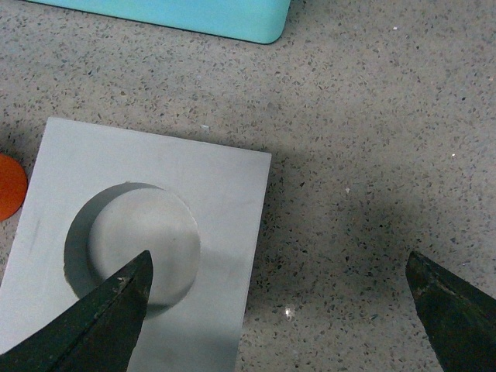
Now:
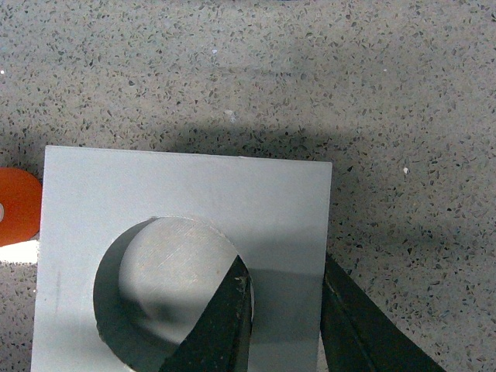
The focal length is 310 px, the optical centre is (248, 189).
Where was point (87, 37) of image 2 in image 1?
[90, 51]
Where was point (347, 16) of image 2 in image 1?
[309, 63]
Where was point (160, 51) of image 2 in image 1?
[152, 70]
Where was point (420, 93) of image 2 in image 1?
[362, 129]
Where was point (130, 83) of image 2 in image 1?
[122, 93]
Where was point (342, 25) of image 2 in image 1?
[304, 69]
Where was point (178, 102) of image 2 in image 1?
[162, 114]
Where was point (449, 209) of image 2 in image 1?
[381, 226]
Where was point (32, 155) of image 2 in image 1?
[20, 144]
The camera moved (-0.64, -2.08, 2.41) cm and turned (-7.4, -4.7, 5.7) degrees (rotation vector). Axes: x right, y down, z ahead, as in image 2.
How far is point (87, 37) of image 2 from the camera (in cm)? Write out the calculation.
In image 1: (90, 51)
Lens distortion: small
With the camera's turn undone = (90, 51) rotated by (7.4, 4.7, -5.7) degrees = (97, 23)
Disparity in y = 23 − 37 = -14 px
Pixels from centre = 23 − 189 = -166 px
Depth = (focal length × move down − pixels from centre × move ahead) ÷ disparity = (310 × (-2.08) − (-166) × 2.41) ÷ (-14) = (-644.8 − (-400.06)) ÷ (-14) = -244.74 ÷ (-14) = 17.5 cm
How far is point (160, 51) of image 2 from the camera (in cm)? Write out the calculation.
In image 1: (152, 70)
Lens distortion: small
With the camera's turn undone = (152, 70) rotated by (7.4, 4.7, -5.7) degrees = (161, 35)
Disparity in y = 35 − 51 = -16 px
Pixels from centre = 35 − 189 = -154 px
Depth = (focal length × move down − pixels from centre × move ahead) ÷ disparity = (310 × (-2.08) − (-154) × 2.41) ÷ (-16) = (-644.8 − (-371.14)) ÷ (-16) = -273.66 ÷ (-16) = 17.1 cm
